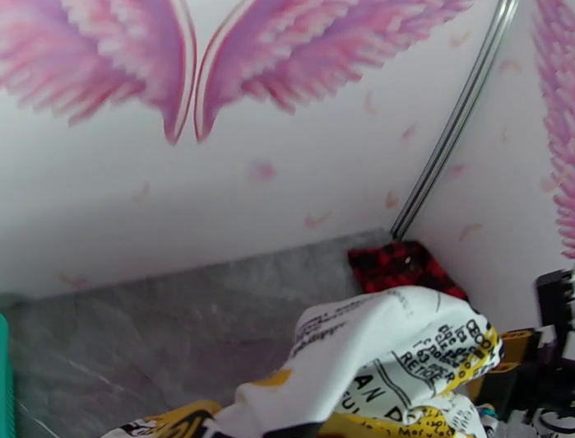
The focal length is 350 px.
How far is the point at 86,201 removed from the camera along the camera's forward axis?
42.0 centimetres

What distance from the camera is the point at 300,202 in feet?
2.17

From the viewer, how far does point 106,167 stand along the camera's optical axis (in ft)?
1.34

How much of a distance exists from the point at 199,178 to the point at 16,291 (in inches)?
14.84

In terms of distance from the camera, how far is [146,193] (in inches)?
18.53

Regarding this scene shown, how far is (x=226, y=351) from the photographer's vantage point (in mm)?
519

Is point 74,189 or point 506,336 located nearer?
point 506,336

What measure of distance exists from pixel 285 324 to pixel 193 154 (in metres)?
0.33

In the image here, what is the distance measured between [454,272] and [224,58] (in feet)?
2.37

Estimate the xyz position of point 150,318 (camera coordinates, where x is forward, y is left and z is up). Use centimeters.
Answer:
(52.1, 22.5, -16.1)

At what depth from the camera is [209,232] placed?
58.9 centimetres

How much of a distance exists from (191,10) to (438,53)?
0.46 meters

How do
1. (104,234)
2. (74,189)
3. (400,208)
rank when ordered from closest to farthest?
(74,189)
(104,234)
(400,208)

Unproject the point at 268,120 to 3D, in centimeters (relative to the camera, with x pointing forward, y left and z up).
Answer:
(49.6, 2.7, 14.4)

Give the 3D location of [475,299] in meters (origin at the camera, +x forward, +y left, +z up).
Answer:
(0.749, -0.468, -0.193)

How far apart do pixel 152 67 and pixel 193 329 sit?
400mm

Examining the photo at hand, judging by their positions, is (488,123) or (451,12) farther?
(488,123)

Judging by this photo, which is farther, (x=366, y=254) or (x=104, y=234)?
(x=366, y=254)

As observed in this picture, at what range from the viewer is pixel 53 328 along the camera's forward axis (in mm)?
440

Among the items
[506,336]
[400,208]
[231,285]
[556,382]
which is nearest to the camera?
[556,382]

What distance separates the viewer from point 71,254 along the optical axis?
459 millimetres

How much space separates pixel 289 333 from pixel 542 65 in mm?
748

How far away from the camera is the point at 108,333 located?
1.555 feet
